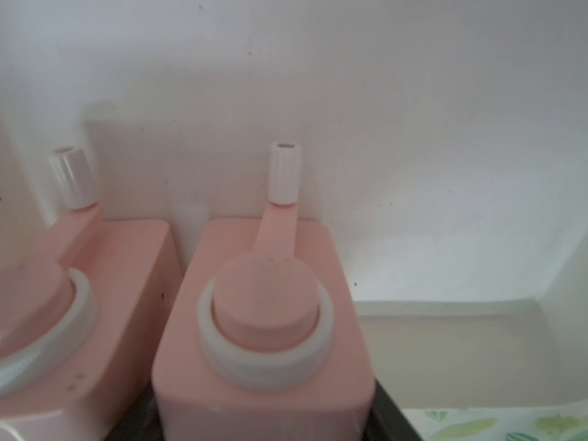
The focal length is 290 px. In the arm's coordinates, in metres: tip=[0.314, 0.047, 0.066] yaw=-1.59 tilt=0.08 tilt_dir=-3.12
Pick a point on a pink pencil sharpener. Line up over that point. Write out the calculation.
Pink pencil sharpener: pixel (31, 368)
Spot straight below the gripper: (261, 257)
Gap right in the image ≈ -0.056 m
Gap up in the image ≈ 0.025 m (measured parallel to the ground, though from here the point appears below the landing spot)
Image right, in the arm's axes = (cos(yaw), sin(yaw)) = (cos(-1.59), sin(-1.59)) = (-0.019, -1.000)
Image up, in the arm's axes = (-sin(yaw), cos(yaw)) = (1.000, -0.019)
Move = gap right × image right + gap up × image up = -0.056 × (-0.019, -1.000) + 0.025 × (1.000, -0.019) = (0.026, 0.056) m
Target = tip + move = (0.314, 0.047) + (0.026, 0.056) = (0.340, 0.103) m
Length of the move = √(0.026² + 0.056²) = 0.062 m
Lined up to begin with (within 0.02 m)? 0.062 ≥ 0.02, so no
